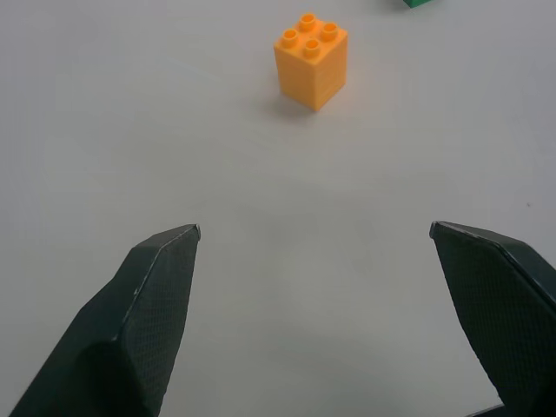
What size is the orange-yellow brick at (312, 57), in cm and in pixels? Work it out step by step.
Actual span ≈ 4.4 cm
Edges: (291, 96), (331, 23)
Apparent span = √((331 - 291)² + (96 - 23)²) = 83 px
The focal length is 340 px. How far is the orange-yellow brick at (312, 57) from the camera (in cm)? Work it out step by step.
Depth = focal length × actual span / apparent span = 340 × 4.4 / 83 = 18.0 cm
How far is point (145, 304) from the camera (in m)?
0.063
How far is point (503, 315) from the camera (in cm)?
6.8
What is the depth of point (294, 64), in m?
0.184
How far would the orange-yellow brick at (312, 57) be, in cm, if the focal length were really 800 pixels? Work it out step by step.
Depth = focal length × actual span / apparent span = 800 × 4.4 / 83 = 42.4 cm
